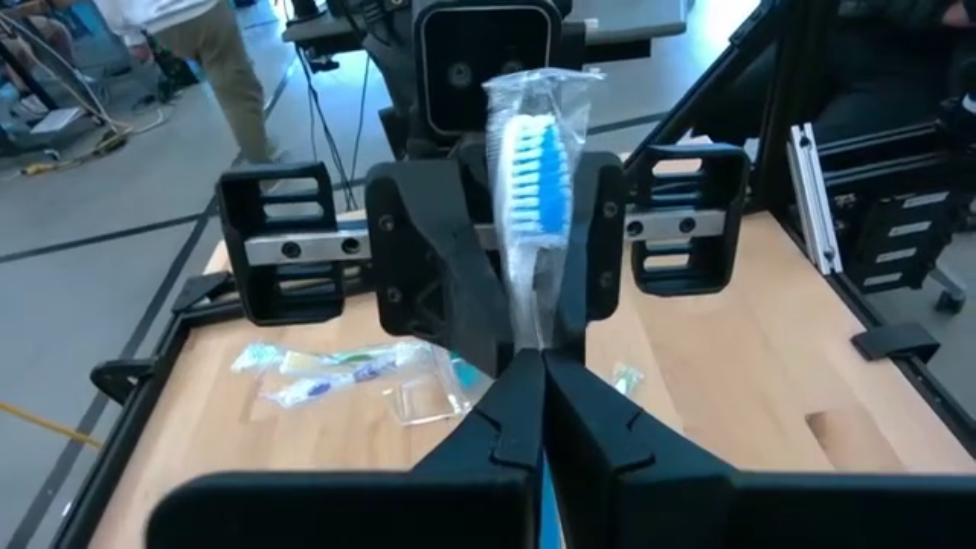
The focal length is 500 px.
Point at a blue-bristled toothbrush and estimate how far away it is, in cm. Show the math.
Location: (534, 177)
Opposite edges: (499, 230), (568, 230)
Apparent size = 568 - 499 = 69 px
Physical size ≈ 1.7 cm
Distance from the camera = focal length × physical size / apparent size = 500 × 1.7 / 69 = 12.3 cm
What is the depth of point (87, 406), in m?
1.76
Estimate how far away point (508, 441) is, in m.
0.07
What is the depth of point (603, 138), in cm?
240.7
